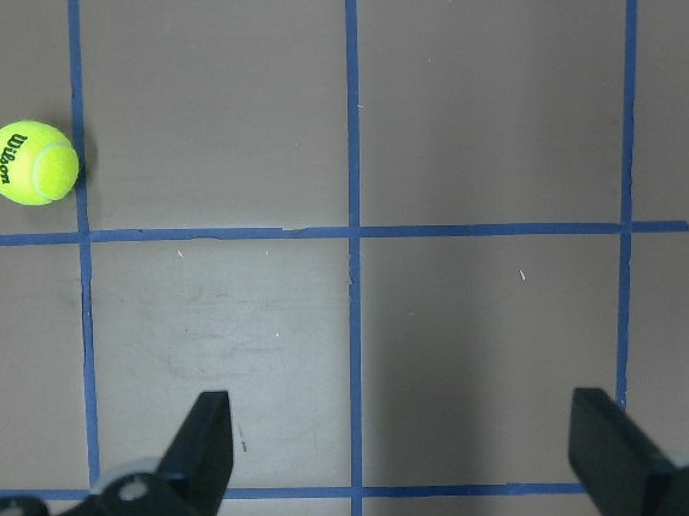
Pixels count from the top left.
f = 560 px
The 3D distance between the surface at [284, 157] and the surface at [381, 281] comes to 0.14 meters.
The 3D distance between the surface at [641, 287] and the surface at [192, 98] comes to 0.43 meters.
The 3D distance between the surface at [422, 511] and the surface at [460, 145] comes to 0.33 meters.
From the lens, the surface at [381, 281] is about 0.50 meters away.
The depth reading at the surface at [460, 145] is 0.50 meters.
